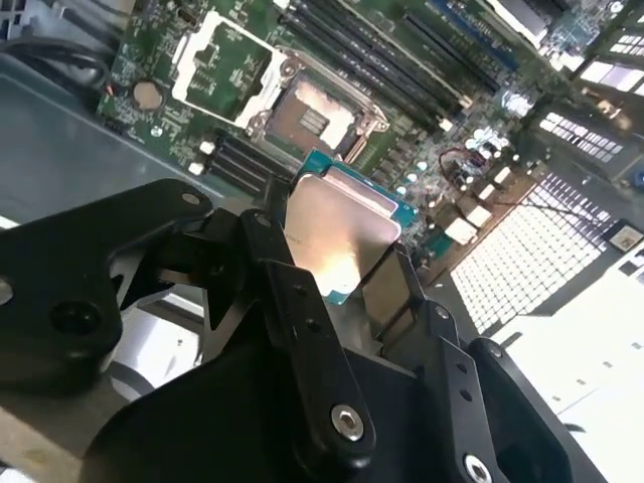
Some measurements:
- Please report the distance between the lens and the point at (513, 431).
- 3.7 inches from the camera.
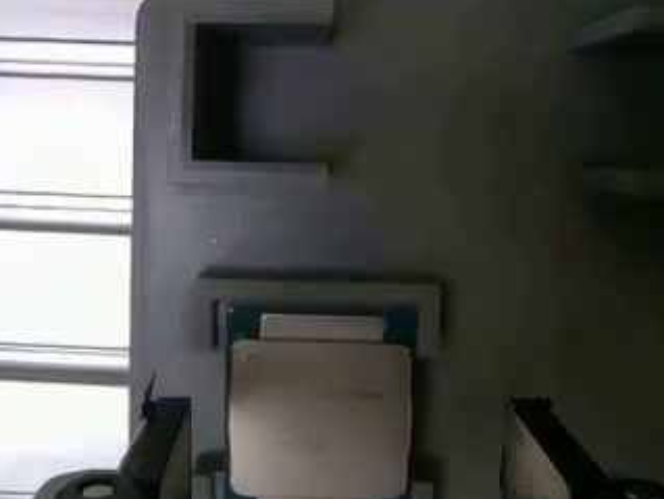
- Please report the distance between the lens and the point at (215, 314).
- 7.8 inches from the camera.
